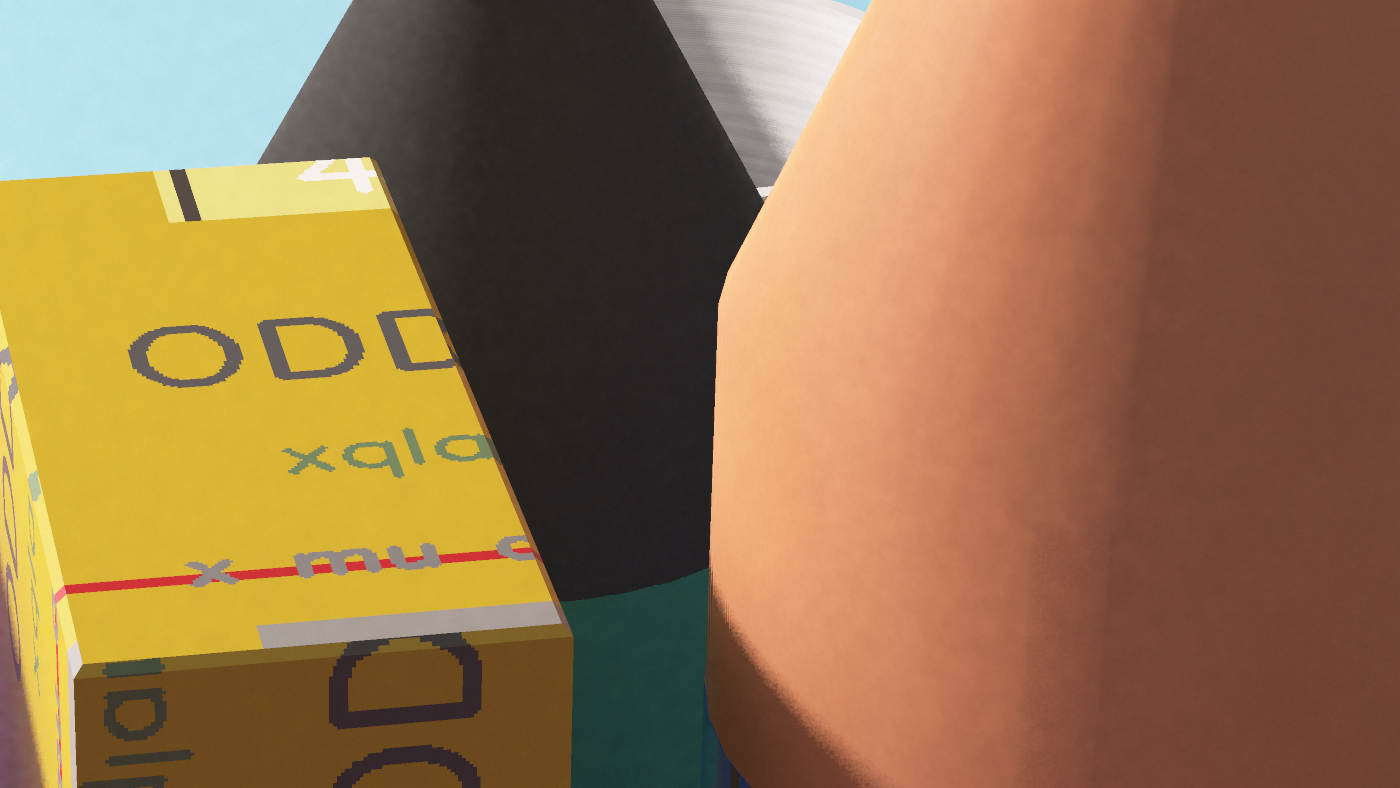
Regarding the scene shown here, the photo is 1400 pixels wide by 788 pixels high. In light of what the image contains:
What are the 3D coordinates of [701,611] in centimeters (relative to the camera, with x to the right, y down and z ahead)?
(0.0, 2.3, 51.9)

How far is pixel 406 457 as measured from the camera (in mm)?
410

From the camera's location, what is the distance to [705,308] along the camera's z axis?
510 millimetres

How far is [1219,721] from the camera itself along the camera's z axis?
1.262 feet

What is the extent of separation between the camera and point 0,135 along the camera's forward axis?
35.46 inches

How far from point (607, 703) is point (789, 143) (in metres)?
0.246

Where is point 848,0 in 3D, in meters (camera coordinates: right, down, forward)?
(0.029, -0.078, 0.972)

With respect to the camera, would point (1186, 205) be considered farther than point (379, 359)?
No

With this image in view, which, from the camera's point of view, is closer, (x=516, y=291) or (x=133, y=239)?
(x=133, y=239)

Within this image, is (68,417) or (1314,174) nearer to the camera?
(1314,174)

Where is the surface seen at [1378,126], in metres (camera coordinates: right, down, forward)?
(0.052, -0.021, 0.378)

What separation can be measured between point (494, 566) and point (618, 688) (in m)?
0.125

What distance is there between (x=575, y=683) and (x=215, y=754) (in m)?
0.134

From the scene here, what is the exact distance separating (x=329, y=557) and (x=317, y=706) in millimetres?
16

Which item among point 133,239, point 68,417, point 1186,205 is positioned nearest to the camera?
point 1186,205

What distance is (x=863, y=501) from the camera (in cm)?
38.8

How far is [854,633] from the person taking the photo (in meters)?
0.394

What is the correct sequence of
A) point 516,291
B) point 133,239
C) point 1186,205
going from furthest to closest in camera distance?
point 516,291 → point 133,239 → point 1186,205

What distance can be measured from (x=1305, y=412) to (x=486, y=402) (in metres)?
0.140

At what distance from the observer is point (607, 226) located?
50.4 cm

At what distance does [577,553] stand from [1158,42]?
147 mm

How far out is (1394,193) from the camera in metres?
0.379

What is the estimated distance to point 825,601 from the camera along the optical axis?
39.5cm
